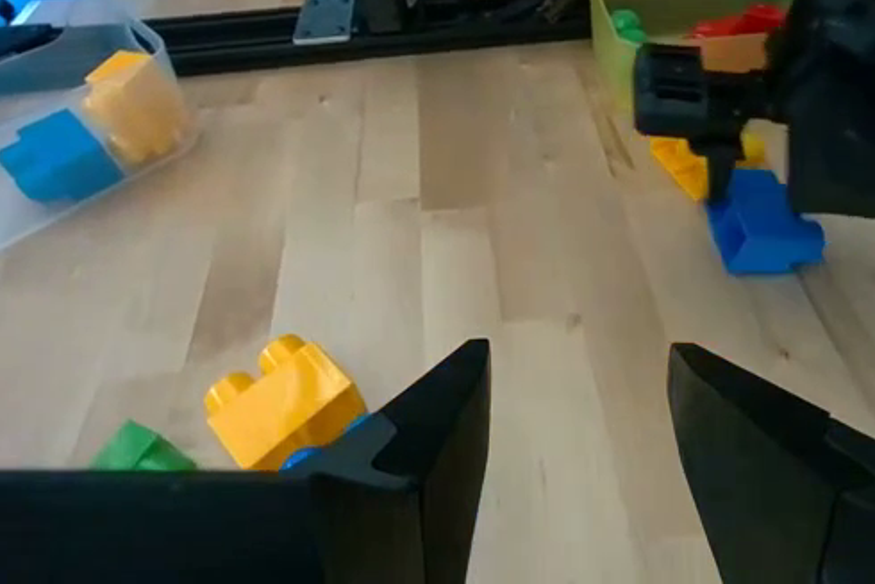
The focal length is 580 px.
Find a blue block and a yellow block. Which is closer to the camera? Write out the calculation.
Blue block: pixel (61, 165), depth ≈ 40.3 cm
Yellow block: pixel (283, 413), depth ≈ 28.2 cm
Comparison: 28.2 < 40.3
Closer: yellow block
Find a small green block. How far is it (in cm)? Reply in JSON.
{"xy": [136, 450], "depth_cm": 27.4}
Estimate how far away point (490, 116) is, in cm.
47.3
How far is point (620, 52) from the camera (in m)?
0.43
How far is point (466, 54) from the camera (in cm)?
53.2
